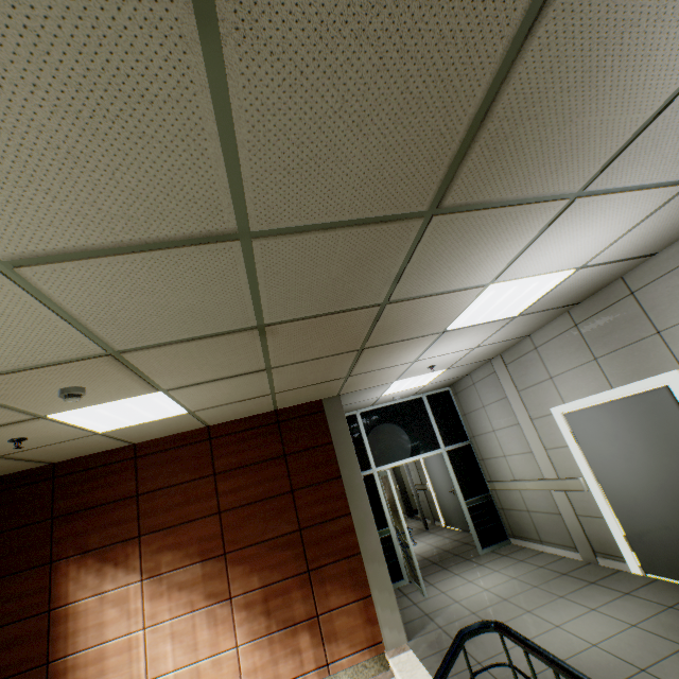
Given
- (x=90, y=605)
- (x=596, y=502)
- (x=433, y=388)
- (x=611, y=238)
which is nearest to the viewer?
(x=611, y=238)

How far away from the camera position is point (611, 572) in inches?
179

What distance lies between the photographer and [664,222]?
9.14 ft

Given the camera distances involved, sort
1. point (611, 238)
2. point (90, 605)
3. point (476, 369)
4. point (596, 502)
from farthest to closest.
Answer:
point (476, 369), point (596, 502), point (90, 605), point (611, 238)

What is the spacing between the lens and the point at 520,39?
3.79 ft

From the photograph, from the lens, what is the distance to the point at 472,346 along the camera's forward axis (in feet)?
16.1

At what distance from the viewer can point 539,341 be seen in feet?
16.9

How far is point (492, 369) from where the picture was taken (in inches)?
249

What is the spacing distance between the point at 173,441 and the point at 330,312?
3.63 meters

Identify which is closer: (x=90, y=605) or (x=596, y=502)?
(x=90, y=605)

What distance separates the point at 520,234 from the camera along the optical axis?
234cm

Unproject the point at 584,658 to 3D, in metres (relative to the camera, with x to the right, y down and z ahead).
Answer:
(2.28, 2.97, 3.16)

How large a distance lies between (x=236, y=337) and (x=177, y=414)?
2.04 meters

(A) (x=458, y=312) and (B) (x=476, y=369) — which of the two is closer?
(A) (x=458, y=312)

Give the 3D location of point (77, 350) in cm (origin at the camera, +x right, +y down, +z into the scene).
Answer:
(-167, 7, 217)

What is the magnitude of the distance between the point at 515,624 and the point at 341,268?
4724mm

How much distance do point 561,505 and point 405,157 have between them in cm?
603

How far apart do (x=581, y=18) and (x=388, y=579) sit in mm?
5484

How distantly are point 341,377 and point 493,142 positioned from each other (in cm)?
336

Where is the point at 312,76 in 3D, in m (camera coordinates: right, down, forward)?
(-0.09, -0.83, 1.07)

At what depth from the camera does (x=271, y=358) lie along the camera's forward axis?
3.20 meters

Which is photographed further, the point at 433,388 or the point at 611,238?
the point at 433,388

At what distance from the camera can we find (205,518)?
4574mm
